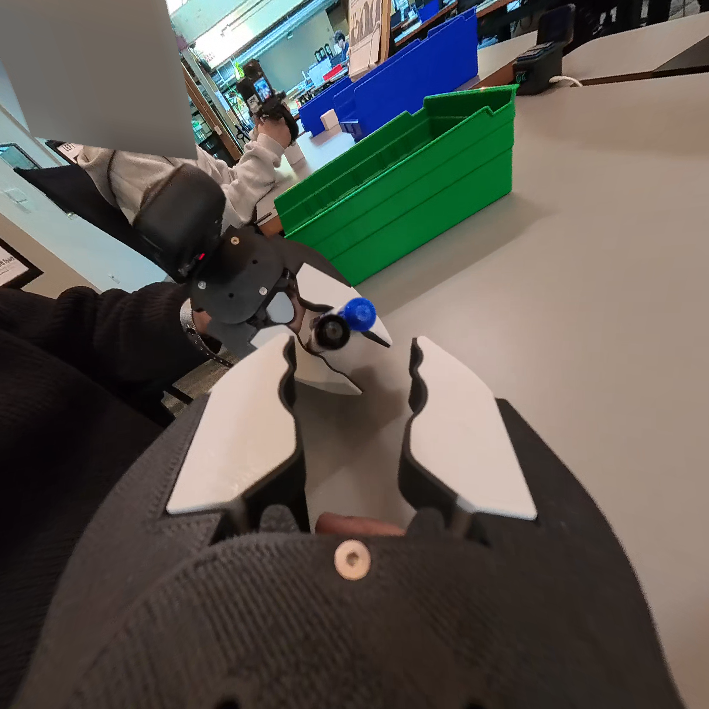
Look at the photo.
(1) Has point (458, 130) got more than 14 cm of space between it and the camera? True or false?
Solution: true
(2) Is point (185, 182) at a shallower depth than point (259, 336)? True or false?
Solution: true
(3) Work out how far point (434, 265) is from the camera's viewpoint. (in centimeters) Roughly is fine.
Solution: Roughly 34 cm from the viewpoint.
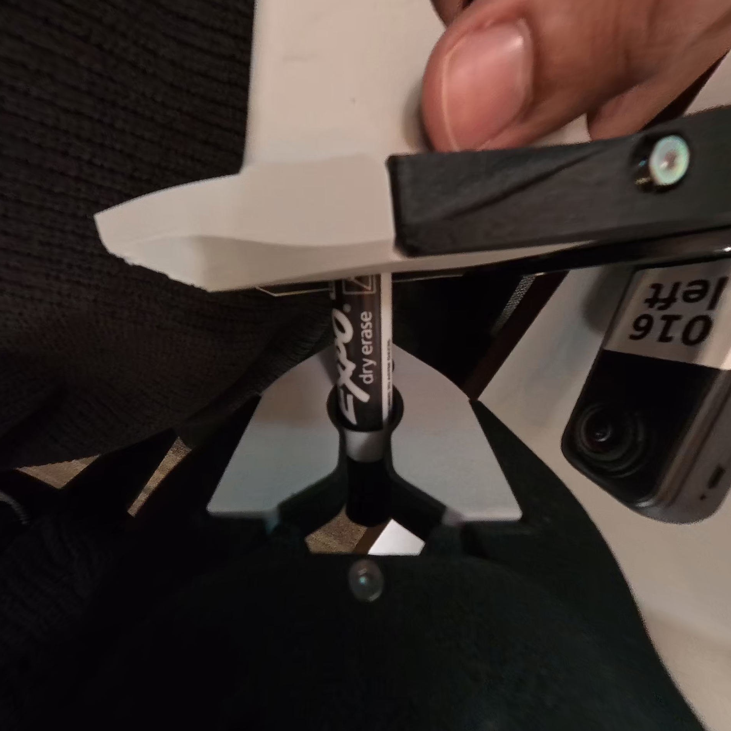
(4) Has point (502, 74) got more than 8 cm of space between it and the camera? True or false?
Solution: false
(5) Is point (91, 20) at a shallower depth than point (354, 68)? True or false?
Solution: false
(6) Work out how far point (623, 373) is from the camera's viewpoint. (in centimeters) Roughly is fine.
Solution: Roughly 11 cm from the viewpoint.
